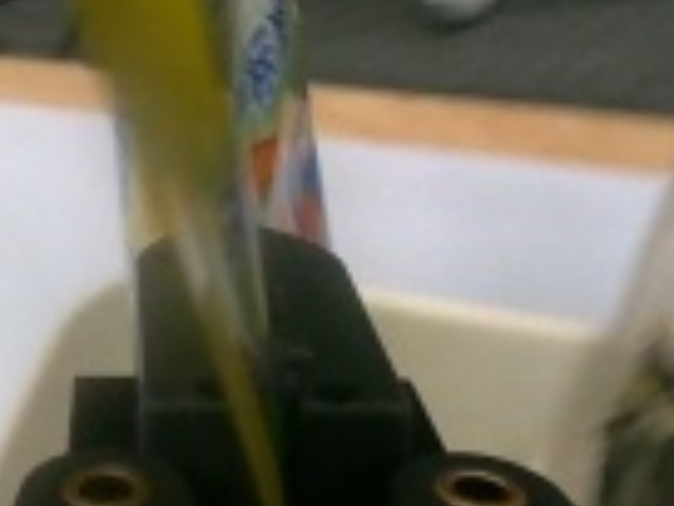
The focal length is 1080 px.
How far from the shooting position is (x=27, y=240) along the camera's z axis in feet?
1.130

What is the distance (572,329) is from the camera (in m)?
0.208

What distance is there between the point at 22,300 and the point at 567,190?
176 millimetres

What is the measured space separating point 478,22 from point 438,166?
1.121 m

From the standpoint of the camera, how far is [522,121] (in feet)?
1.334

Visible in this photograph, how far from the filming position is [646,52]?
55.50 inches

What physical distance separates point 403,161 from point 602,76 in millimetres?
1064

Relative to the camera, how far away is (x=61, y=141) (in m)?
0.375

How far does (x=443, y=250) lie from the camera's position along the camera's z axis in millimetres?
345

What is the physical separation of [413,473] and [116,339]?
146 millimetres

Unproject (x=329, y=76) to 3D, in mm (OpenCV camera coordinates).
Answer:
(-16, -220, 1378)

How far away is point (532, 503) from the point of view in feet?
0.247

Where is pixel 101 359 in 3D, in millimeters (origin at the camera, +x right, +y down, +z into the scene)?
(-47, 21, 212)

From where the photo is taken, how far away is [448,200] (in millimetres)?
358

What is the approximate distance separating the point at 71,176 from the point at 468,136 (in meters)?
0.141

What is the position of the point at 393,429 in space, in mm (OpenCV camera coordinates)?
(4, 13, 80)

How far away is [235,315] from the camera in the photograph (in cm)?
8.6

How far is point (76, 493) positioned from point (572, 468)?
155 mm
